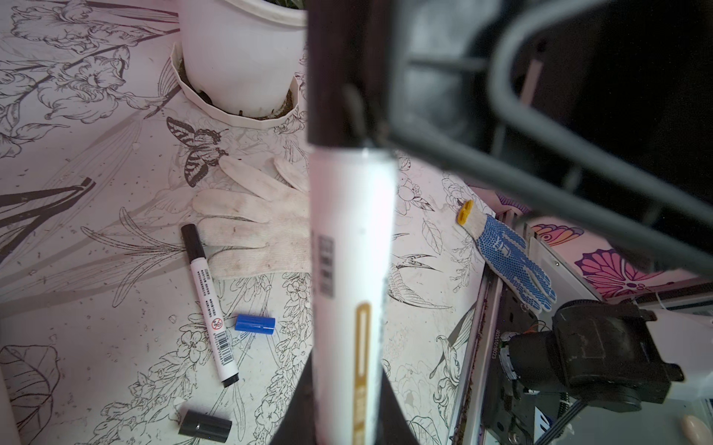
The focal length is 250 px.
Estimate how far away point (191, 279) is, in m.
0.231
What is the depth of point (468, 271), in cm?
40.5
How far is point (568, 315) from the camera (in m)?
0.278
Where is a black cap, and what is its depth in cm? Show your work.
Position in the image: (191, 240)
Opposite edges: (187, 224), (197, 257)
Size in the image = √((197 − 187)² + (257 − 224)²) = 34 px
True size ≈ 3.2 cm
Distance = focal length × true size / size in the image = 250 × 3.2 / 34 = 23.5 cm
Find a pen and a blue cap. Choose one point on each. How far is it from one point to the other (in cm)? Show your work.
Pen: at (219, 337), depth ≈ 20.9 cm
Blue cap: at (261, 325), depth ≈ 23.0 cm
Gap across the image ≈ 2.8 cm
Depth gap = 23.0 − 20.9 = 2.1 cm
Distance = √(gap across the image² + depth gap²) = √(2.8² + 2.1²) = 3.5 cm
